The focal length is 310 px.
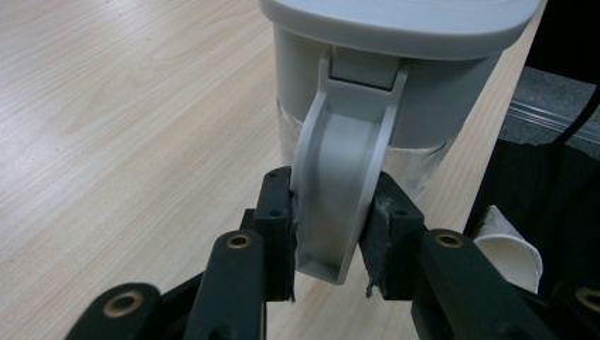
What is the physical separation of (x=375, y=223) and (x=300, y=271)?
0.112ft

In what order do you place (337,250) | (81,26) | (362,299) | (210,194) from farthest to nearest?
(81,26) → (210,194) → (362,299) → (337,250)

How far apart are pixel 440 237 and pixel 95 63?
29.4 centimetres

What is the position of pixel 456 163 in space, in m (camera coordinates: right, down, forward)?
(0.098, -0.004, 0.191)

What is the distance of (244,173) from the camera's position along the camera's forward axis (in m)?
0.19

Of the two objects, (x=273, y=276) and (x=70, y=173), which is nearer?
(x=273, y=276)

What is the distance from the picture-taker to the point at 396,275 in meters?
0.08

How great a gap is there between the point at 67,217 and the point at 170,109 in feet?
0.31

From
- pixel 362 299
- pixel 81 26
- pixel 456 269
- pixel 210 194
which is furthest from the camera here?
pixel 81 26

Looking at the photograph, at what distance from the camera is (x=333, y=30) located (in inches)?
2.63

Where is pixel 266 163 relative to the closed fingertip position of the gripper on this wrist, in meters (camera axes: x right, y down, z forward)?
(-0.030, -0.012, 0.078)

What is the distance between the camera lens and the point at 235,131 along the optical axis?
0.21 m

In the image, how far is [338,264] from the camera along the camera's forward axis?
94 mm

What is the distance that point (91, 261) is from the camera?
154 mm

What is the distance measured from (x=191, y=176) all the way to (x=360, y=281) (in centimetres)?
11.3

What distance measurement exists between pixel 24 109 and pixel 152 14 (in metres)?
0.15

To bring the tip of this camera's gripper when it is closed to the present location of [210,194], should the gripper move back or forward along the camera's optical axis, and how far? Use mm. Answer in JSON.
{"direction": "forward", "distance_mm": 64}

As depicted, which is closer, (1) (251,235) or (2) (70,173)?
(1) (251,235)

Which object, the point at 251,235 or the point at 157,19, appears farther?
the point at 157,19

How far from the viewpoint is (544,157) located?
32.3 cm

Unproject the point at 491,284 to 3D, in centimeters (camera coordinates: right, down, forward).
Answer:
(3.5, 2.1, 5.6)

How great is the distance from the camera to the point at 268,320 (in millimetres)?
136

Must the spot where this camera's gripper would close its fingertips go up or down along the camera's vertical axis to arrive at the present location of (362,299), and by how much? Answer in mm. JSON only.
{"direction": "down", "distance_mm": 53}

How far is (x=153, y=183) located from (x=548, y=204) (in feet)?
1.11

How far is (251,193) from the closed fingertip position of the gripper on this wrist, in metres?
0.07

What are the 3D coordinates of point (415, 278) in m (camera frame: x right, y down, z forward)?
(0.028, 0.027, 0.075)

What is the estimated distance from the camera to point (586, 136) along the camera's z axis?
3.241 ft
